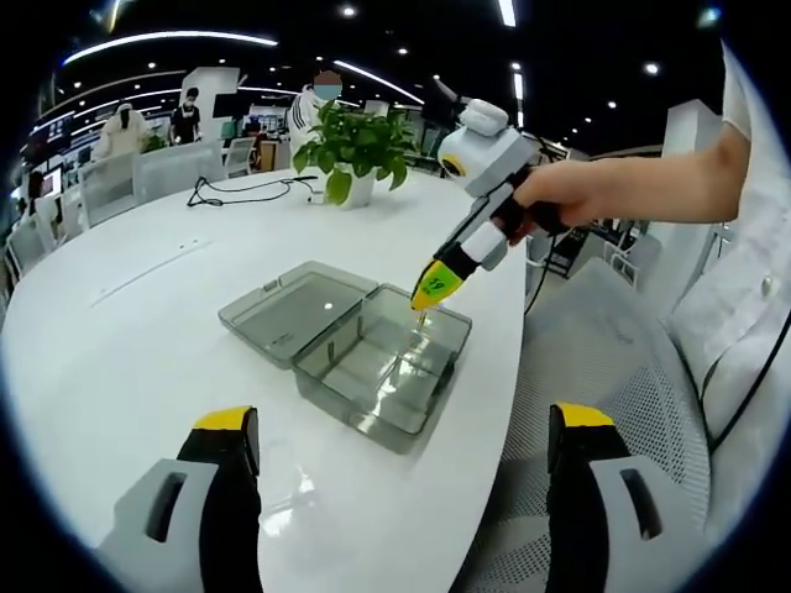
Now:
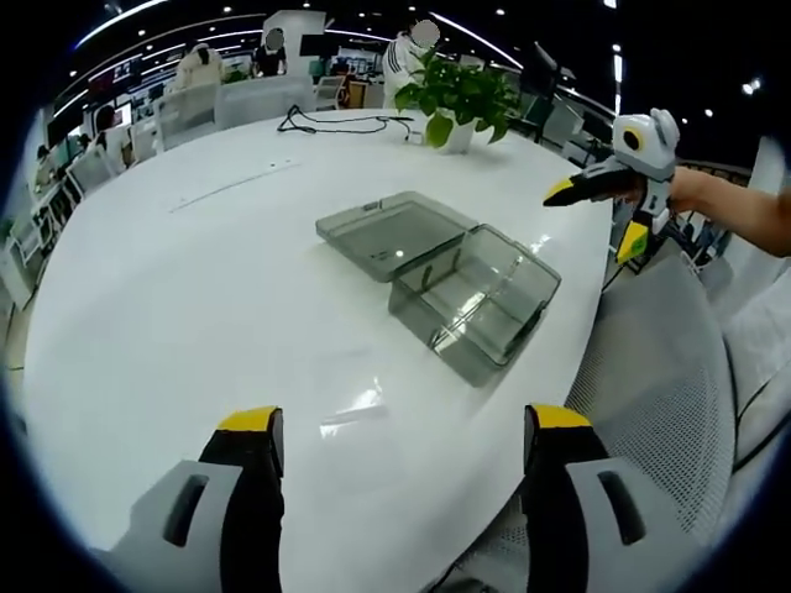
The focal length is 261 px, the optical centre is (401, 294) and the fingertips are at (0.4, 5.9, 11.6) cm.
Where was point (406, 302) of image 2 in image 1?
[311, 386]
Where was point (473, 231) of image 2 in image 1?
[372, 295]
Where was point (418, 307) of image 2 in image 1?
[322, 390]
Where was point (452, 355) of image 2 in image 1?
[370, 428]
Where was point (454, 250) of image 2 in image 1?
[354, 319]
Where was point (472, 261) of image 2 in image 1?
[378, 323]
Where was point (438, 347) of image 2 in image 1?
[354, 423]
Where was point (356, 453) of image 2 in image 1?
[299, 538]
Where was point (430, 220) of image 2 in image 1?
[331, 289]
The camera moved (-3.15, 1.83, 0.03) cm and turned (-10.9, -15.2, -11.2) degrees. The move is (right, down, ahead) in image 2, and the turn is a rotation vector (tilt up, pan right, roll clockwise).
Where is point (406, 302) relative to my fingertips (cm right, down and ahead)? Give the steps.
Same point in image 1: (311, 386)
Lens distortion: too large to triangulate
Depth ~ 20.8 cm
Right of the camera = (x - centre x) * depth / focal length = (406 - 401) * 20.8 / 261 = 0.4 cm
Down from the camera = (y - centre y) * depth / focal length = (302 - 294) * 20.8 / 261 = 0.6 cm
From the fingertips = (right, down, depth) - fingertips = (0.4, 0.6, 20.8) - (0.4, 5.9, 11.6) = (0.0, -5.3, 9.2) cm
Would closing now pinch that exact spot? no
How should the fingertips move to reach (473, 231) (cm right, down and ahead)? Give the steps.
Same point in image 1: (372, 295)
Lens distortion: too large to triangulate
Depth ~ 28.5 cm
Right of the camera ~ 8.3 cm
Down from the camera ~ -7.2 cm
From the fingertips = (right, down, depth) - fingertips = (8.3, -7.2, 28.5) - (0.4, 5.9, 11.6) = (7.9, -13.1, 16.9) cm
Would closing now pinch that exact spot? no
